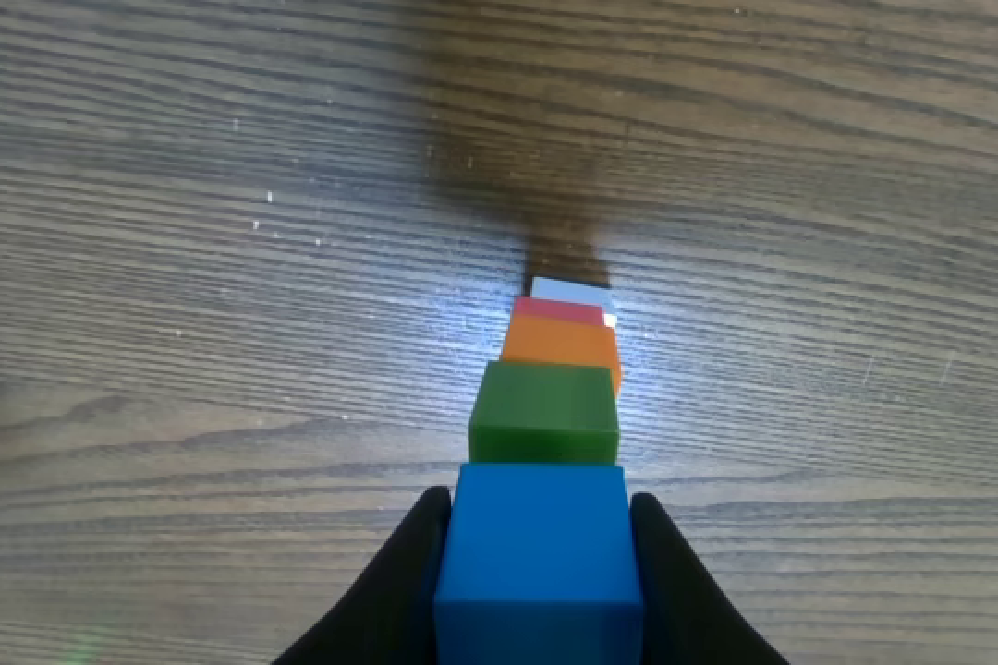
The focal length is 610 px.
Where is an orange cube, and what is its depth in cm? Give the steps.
Location: (562, 346)
Endpoints: (508, 328), (618, 362)
Size in the image = sqrt((618 - 508)^2 + (362 - 328)^2) = 115 px
True size: about 2.7 cm
Distance from the camera = focal length * true size / size in the image = 610 * 2.7 / 115 = 14.3 cm
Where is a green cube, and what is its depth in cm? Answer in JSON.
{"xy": [544, 416], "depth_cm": 10.5}
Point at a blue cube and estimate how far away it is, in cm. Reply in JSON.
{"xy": [540, 536], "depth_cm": 7.9}
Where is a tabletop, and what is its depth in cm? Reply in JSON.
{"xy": [169, 278], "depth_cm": 20.4}
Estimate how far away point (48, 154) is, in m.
0.191
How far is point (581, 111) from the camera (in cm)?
18.0
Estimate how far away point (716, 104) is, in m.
0.178
